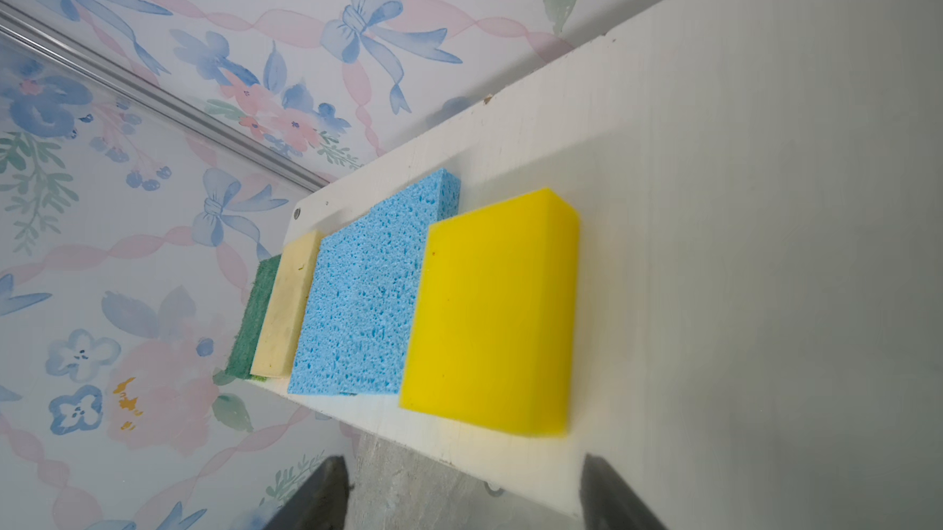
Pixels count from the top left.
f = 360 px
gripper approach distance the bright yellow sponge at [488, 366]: 4.0 centimetres
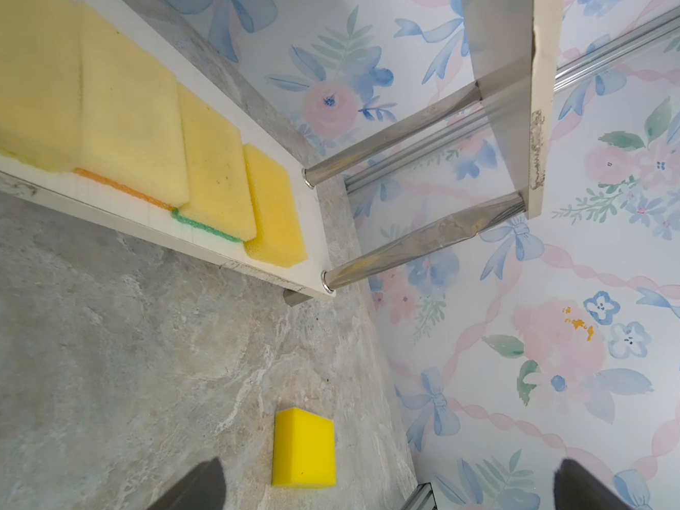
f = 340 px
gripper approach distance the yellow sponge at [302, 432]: 21.7 centimetres
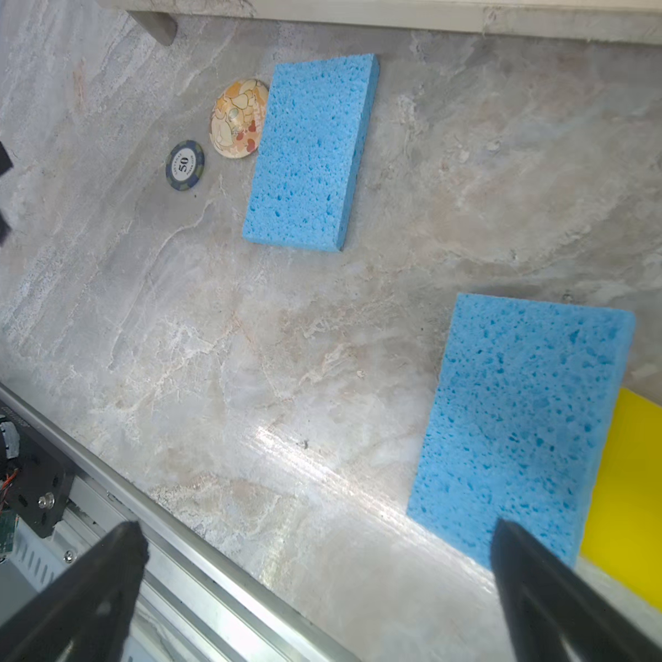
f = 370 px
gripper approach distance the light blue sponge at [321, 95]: 23.1 centimetres
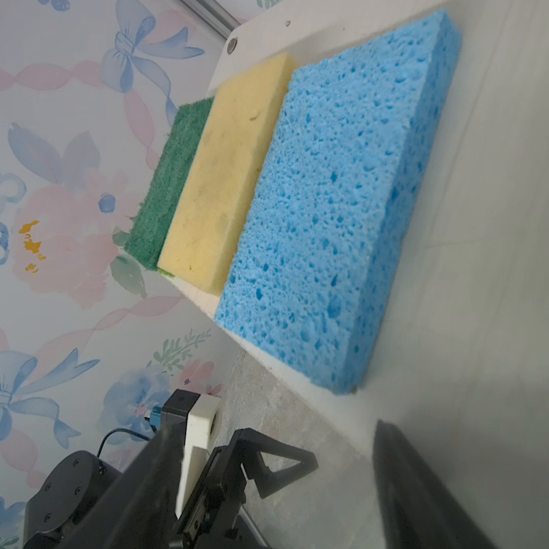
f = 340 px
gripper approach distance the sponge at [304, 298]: 3.8 centimetres
